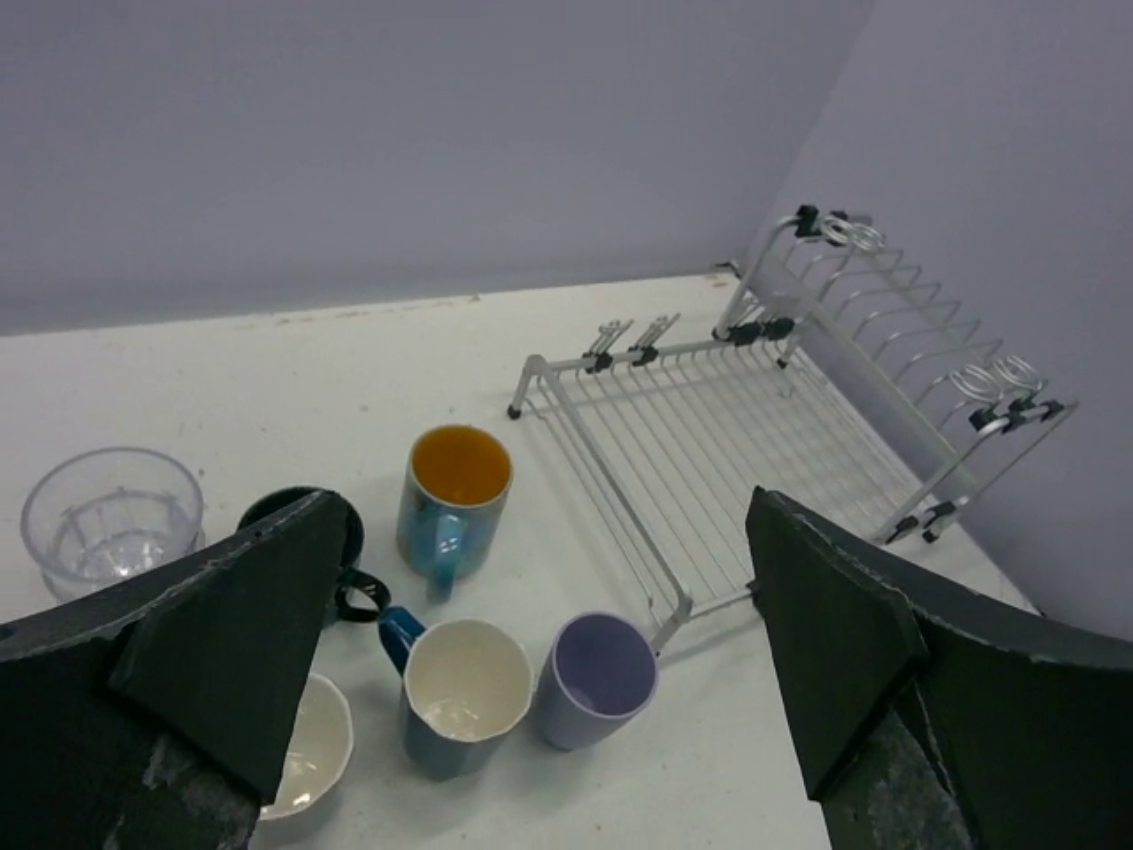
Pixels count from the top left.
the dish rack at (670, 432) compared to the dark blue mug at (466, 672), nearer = The dark blue mug
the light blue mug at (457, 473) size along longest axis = 14.3 cm
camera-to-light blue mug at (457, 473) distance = 58.5 cm
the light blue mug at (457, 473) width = 7.9 cm
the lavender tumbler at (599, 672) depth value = 52.9 cm
